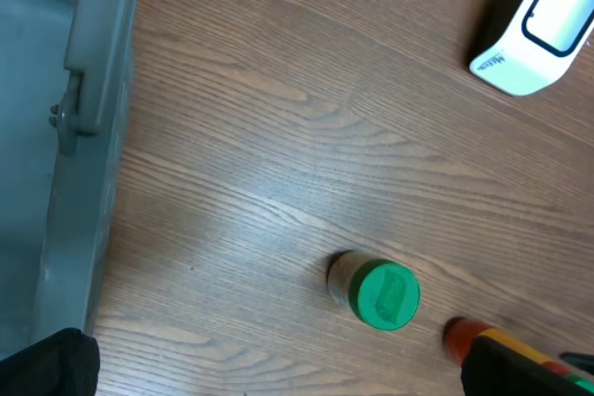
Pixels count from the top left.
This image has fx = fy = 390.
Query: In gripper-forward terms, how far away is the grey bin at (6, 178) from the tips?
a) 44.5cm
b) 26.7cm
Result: b
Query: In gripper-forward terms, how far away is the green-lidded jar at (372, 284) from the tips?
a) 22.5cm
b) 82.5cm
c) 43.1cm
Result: a
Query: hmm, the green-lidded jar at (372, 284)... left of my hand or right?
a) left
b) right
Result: b
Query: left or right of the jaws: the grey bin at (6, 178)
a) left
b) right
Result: a
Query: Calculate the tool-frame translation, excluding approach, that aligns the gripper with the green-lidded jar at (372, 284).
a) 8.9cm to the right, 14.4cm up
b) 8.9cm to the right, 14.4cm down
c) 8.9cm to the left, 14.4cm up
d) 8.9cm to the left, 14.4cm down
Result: b
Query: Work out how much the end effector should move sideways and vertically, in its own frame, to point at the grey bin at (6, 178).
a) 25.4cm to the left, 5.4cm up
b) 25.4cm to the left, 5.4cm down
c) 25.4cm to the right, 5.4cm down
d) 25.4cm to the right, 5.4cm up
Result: b
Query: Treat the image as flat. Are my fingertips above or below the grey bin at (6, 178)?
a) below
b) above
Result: a
